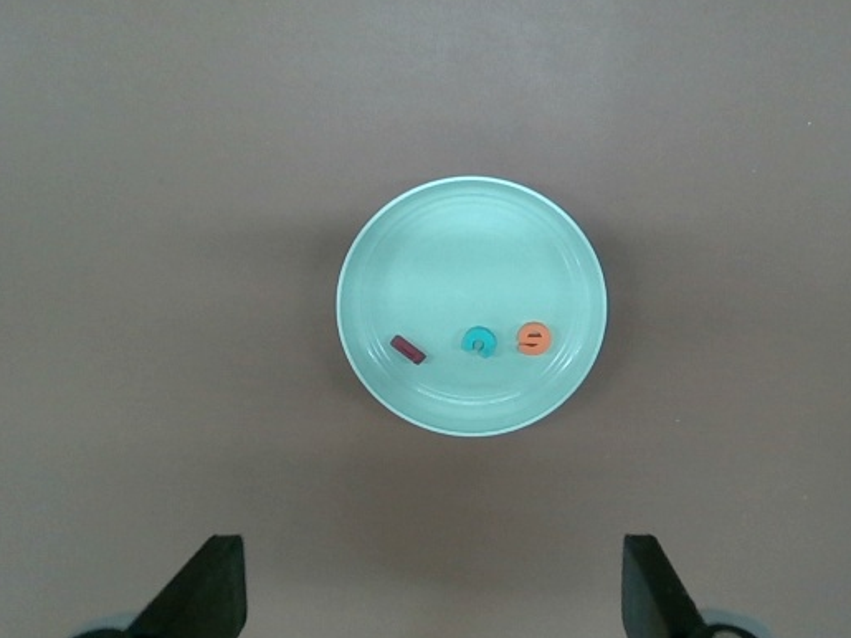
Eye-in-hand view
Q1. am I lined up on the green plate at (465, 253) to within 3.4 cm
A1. no

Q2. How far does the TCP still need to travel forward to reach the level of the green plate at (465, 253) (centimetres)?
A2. 32.1 cm.

